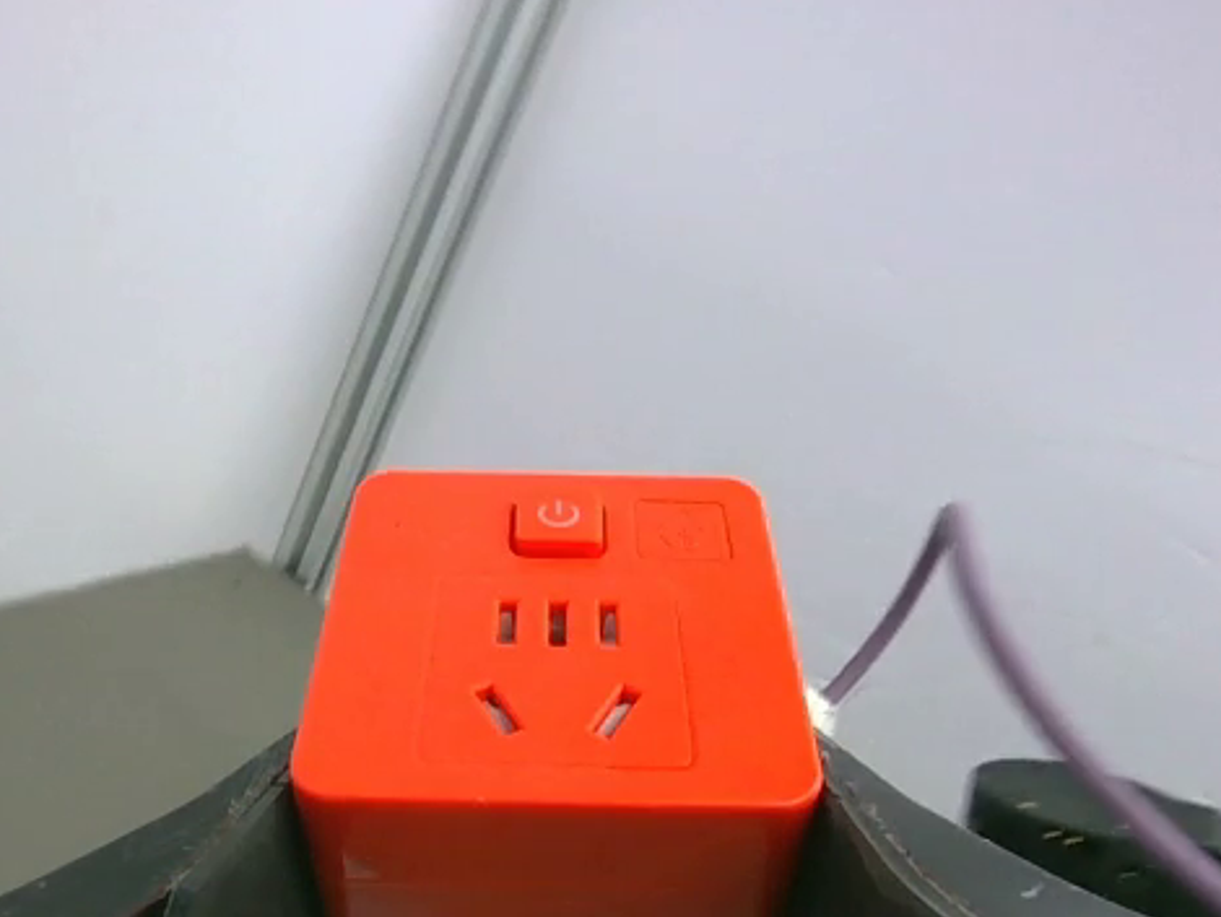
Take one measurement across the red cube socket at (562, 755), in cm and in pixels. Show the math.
Real size ≈ 5.7 cm
Edge pixels: (294, 751), (819, 759)
Size in pixels = √((819 − 294)² + (759 − 751)²) = 525 px
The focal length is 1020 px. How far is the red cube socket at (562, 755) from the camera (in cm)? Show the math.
Distance = focal length × real size / size in pixels = 1020 × 5.7 / 525 = 11.1 cm
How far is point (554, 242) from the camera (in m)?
0.576
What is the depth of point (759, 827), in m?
0.108
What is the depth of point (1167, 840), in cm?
24.2
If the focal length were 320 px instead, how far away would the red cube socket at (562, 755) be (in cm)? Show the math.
Distance = focal length × real size / size in pixels = 320 × 5.7 / 525 = 3.5 cm
